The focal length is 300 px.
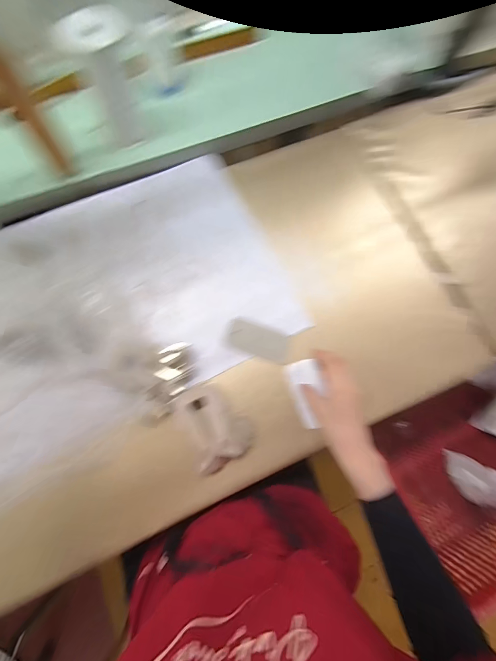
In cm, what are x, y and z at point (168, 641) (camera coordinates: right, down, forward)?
(-5.9, 23.1, 22.5)

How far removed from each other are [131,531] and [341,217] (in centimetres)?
61.0

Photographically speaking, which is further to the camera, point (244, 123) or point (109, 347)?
point (244, 123)

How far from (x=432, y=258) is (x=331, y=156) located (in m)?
0.28

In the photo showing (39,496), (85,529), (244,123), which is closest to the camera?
(39,496)

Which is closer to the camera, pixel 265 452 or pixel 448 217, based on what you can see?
pixel 265 452

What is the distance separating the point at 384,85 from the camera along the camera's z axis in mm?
591

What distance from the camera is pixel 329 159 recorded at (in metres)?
0.58

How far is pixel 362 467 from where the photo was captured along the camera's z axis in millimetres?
374

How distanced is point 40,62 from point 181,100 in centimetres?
24.3

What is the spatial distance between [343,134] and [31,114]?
1.766ft

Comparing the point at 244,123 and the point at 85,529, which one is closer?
the point at 85,529

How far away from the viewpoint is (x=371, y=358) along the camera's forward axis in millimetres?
490

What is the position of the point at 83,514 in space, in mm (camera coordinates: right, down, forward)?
(-216, 241, 392)

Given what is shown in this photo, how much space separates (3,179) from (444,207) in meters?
0.84

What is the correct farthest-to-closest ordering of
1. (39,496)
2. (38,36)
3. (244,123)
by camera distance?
(244,123) → (38,36) → (39,496)

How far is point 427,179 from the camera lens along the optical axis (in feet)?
1.86

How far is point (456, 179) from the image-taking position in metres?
0.56

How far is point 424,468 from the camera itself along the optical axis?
76.0 centimetres

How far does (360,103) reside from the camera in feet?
1.97

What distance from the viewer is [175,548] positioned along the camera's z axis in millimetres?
424

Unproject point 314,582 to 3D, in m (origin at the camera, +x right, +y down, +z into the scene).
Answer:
(0.060, 0.230, 0.277)

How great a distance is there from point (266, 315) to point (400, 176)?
0.38 m
